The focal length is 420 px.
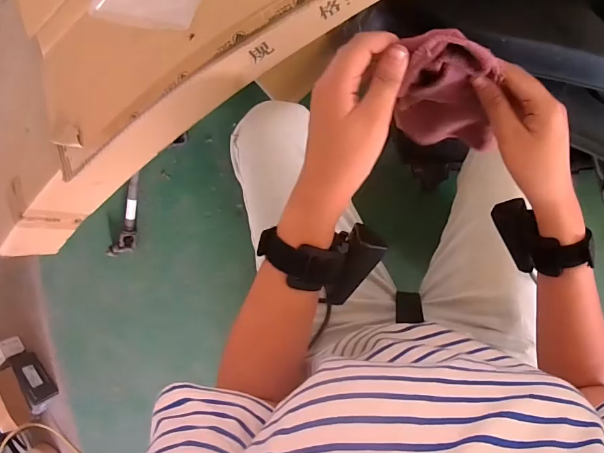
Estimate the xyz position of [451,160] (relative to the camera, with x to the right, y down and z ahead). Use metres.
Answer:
(0.298, -0.140, 0.810)

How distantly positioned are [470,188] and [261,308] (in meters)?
0.367

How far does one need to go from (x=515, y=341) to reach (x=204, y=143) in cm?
81.8

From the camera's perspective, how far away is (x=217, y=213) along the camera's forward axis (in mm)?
1002

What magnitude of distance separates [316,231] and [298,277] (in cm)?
4.0

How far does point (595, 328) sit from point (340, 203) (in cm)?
25.9

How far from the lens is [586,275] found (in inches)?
12.03

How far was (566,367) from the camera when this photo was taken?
1.032 feet

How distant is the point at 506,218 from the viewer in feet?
1.177

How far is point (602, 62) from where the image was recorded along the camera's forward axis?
57.2cm

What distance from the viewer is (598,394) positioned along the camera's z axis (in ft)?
0.993

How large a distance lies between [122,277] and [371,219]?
65.5 cm

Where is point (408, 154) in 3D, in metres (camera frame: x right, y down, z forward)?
(0.218, -0.153, 0.851)

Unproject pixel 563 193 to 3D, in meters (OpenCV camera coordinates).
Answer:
(0.200, -0.032, 0.282)

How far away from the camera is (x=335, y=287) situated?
0.358 m

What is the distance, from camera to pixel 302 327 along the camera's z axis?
1.138 feet

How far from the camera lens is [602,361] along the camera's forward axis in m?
0.305
